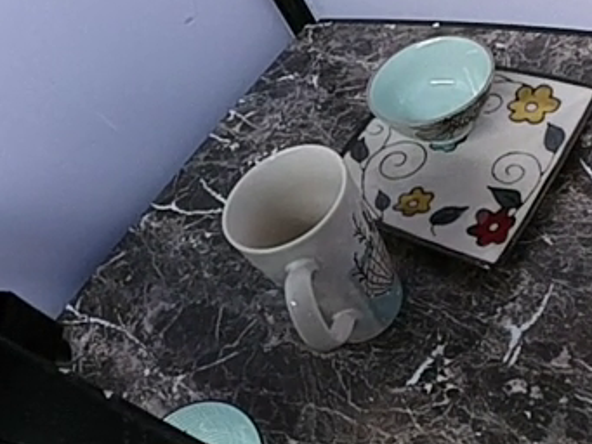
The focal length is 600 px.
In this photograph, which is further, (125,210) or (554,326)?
(125,210)

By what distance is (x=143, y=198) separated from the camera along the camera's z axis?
2.504 ft

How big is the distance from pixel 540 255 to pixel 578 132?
0.380 feet

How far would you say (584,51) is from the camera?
0.538m

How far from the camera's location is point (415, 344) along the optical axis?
0.432 m

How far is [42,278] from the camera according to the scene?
26.81 inches

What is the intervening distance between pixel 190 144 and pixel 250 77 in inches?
5.57

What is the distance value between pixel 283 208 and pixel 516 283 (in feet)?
0.597

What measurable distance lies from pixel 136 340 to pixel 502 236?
359mm

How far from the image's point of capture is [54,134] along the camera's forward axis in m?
0.657

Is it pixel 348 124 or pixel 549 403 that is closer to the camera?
pixel 549 403

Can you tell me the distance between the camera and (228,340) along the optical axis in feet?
1.697

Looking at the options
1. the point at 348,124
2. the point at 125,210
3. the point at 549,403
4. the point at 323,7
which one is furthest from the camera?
the point at 323,7

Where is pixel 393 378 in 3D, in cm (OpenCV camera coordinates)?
(7.2, 11.5, 42.3)

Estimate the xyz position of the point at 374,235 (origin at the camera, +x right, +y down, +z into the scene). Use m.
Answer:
(0.054, 0.009, 0.408)

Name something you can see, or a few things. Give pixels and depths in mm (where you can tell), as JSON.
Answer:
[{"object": "white mug", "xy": [311, 231]}, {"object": "pale green bowl", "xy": [431, 85], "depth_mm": 540}, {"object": "flowered square plate", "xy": [500, 179], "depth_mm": 478}]

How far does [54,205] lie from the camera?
0.675 metres

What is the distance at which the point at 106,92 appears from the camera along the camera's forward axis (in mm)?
695
